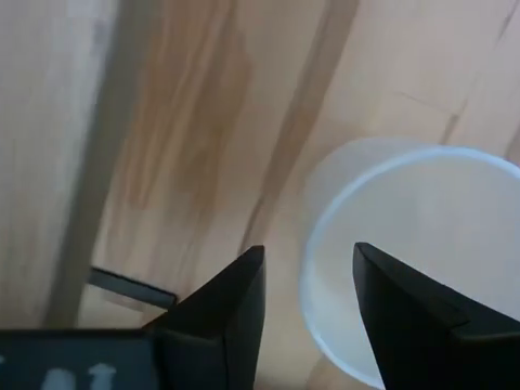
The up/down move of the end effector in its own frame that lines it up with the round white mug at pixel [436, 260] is 4.5 cm down.
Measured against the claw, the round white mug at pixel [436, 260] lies right.
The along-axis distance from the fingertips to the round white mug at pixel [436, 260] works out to 7.6 cm.
